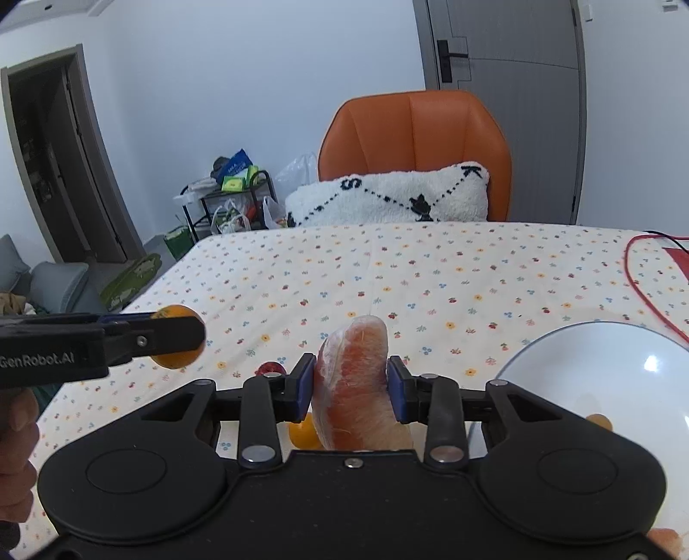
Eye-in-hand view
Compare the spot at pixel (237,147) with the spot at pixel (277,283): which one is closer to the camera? spot at pixel (277,283)
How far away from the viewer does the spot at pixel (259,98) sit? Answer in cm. 164.1
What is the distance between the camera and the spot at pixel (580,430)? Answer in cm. 5.5
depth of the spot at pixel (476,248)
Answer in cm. 35.8
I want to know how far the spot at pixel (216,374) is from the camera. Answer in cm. 25.5
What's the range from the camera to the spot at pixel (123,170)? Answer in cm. 207.7
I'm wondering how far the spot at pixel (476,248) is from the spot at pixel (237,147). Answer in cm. 195.9
